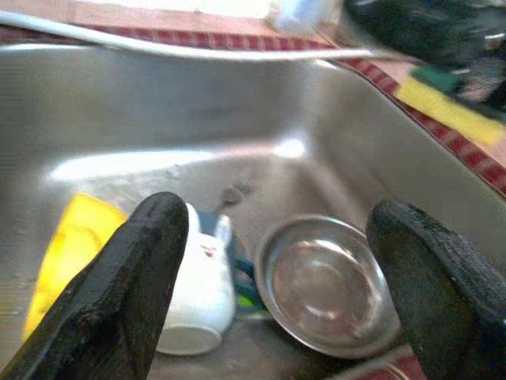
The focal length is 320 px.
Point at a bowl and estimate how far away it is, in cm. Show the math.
Position in the image: (325, 286)
Opposite edges: (290, 220), (356, 358)
Size in the image = sqrt((356 - 290)^2 + (358 - 220)^2) = 153 px
Actual size ≈ 14.0 cm
Distance = focal length * actual size / size in the image = 320 * 14.0 / 153 = 29.3 cm
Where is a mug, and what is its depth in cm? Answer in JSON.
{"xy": [198, 292], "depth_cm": 23.1}
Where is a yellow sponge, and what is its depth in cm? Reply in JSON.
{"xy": [67, 245], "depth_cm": 18.5}
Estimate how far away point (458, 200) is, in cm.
27.9
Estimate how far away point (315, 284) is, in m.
0.320
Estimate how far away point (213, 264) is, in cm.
24.7
